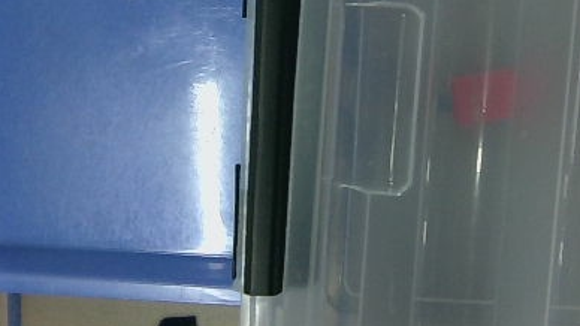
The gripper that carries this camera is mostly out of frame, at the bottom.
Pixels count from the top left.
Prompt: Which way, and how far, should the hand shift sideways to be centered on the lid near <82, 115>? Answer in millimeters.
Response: 206 left

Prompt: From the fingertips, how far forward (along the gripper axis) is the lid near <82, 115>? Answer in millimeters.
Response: 321

